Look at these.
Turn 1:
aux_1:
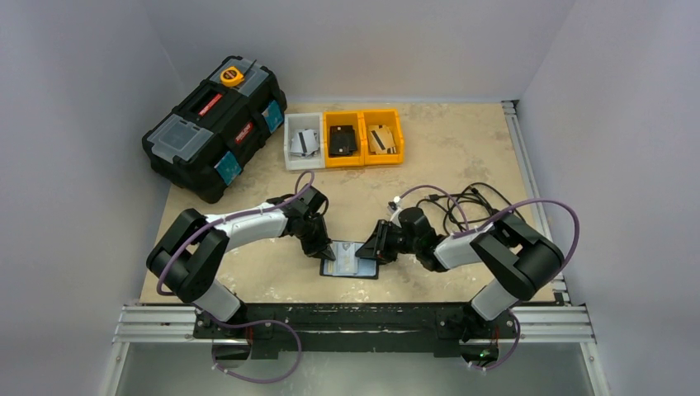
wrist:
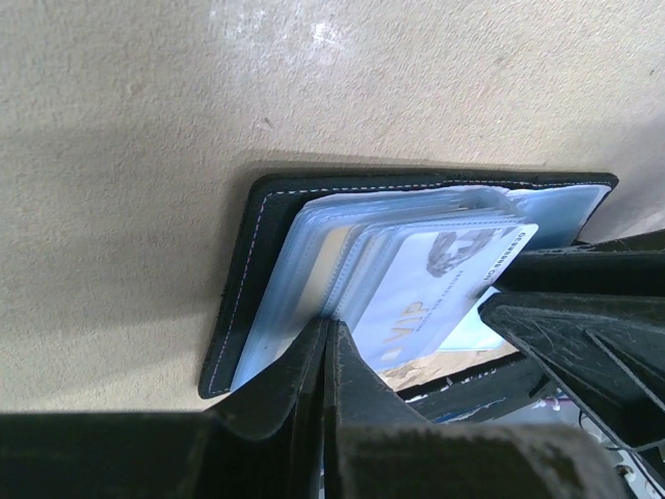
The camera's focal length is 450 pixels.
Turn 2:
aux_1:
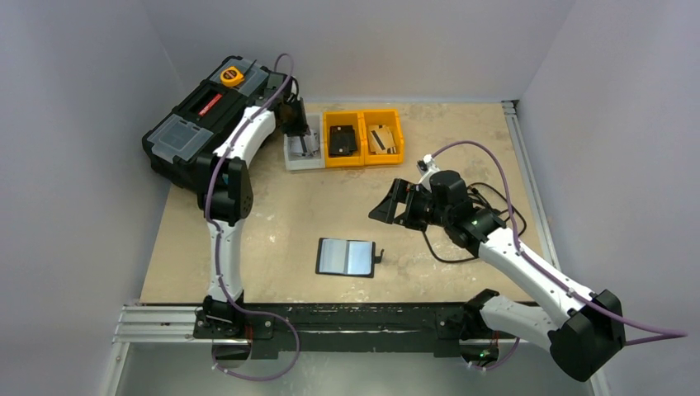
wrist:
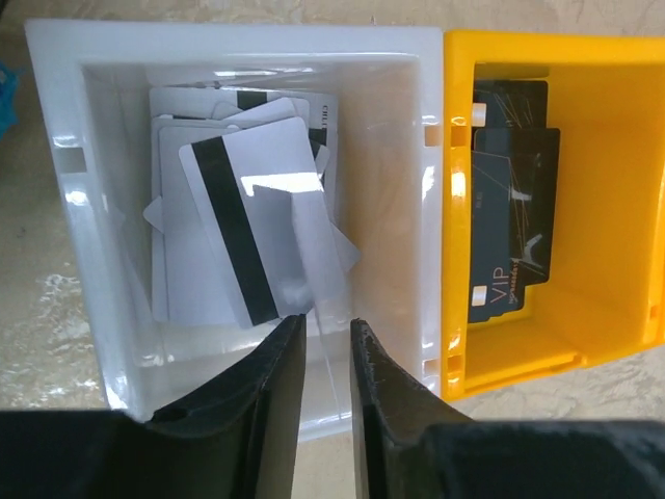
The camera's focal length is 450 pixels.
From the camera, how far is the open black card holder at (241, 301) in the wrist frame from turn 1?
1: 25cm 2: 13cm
2
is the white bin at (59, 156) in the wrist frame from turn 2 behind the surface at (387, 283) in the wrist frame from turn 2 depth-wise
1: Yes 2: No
2
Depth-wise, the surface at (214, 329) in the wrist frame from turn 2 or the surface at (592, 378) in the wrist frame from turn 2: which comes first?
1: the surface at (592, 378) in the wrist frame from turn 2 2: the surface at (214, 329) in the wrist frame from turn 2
2
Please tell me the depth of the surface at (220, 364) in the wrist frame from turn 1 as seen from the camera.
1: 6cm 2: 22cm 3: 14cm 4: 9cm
3
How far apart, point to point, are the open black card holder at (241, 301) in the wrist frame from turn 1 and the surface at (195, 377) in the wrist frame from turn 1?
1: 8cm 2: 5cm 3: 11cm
2
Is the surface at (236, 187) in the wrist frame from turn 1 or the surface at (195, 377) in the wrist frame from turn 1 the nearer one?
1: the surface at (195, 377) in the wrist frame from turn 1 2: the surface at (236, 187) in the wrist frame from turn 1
2
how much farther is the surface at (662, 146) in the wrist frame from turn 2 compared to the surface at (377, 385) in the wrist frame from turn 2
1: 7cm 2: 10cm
2
